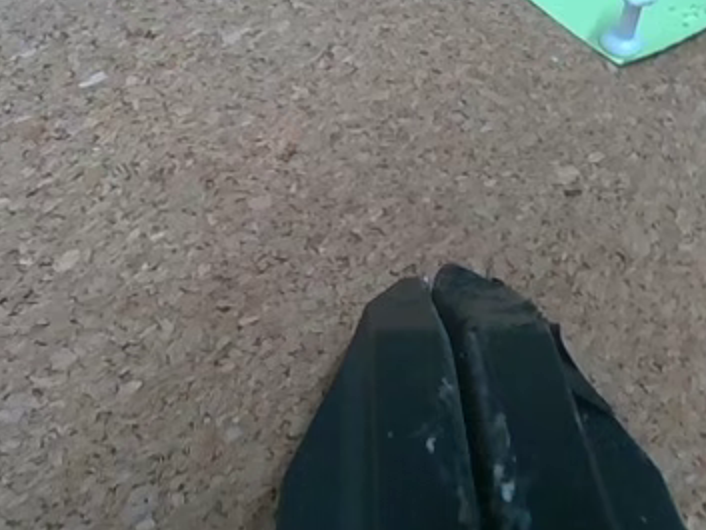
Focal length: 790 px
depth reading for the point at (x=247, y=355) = 100 millimetres
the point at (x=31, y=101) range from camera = 122 millimetres
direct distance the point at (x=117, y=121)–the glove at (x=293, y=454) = No glove in view
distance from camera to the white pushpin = 137 millimetres
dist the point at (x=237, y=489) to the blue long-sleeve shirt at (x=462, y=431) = Blue long-sleeve shirt not visible
